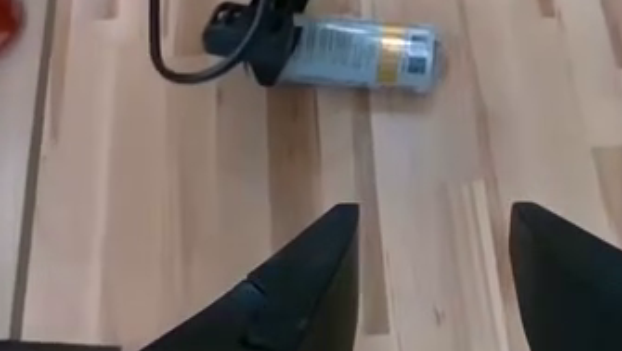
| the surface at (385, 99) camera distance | 0.52 metres |
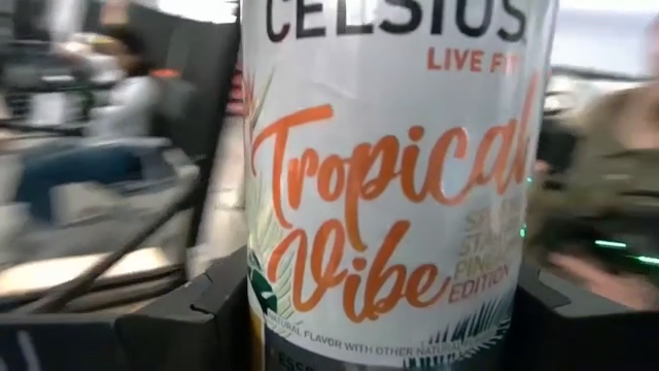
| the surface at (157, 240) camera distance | 0.71 metres |
